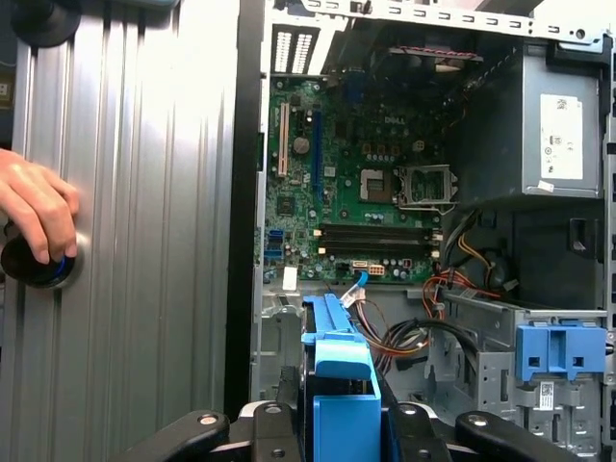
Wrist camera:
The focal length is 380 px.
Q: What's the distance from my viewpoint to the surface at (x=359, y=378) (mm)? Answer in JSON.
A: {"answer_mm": 119}
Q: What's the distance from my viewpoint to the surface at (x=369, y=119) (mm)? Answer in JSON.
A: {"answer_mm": 470}
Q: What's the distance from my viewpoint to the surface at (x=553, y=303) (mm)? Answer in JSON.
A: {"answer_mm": 419}
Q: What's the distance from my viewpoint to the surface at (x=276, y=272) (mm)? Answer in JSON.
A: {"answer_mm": 453}
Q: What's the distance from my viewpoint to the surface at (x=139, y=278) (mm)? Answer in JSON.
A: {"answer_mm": 451}
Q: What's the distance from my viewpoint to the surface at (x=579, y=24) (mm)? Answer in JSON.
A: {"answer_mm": 340}
